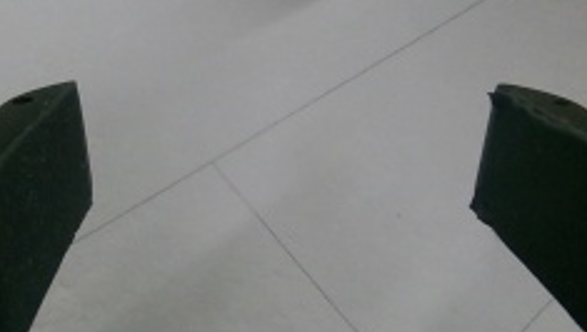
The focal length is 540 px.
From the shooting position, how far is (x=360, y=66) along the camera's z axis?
0.198 metres

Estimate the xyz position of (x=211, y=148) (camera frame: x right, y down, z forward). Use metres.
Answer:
(-0.026, -0.005, 0.168)

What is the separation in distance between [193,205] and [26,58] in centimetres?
7.8

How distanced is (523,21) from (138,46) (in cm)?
15.3

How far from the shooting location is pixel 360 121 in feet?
0.605

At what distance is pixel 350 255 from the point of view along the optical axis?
0.518ft

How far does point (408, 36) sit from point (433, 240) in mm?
85

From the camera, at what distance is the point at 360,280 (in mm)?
154

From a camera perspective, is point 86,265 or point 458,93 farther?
point 458,93

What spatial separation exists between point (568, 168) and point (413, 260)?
80mm

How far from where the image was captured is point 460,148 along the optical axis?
186 millimetres

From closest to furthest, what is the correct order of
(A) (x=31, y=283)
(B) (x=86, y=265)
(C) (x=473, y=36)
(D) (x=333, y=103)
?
(A) (x=31, y=283)
(B) (x=86, y=265)
(D) (x=333, y=103)
(C) (x=473, y=36)

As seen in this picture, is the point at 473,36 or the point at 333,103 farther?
the point at 473,36

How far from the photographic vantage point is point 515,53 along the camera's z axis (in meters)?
0.216

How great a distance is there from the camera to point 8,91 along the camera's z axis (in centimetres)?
16.6

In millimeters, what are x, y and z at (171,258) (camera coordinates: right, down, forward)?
(-34, 25, 147)

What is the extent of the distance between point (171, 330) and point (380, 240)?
65 mm

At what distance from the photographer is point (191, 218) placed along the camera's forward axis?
6.09 inches

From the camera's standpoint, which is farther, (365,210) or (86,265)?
(365,210)

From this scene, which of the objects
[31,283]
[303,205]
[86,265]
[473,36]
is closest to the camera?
[31,283]

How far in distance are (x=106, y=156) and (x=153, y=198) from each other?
0.067ft

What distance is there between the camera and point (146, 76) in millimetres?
178

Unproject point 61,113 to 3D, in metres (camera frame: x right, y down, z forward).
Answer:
(-0.041, -0.009, 0.092)
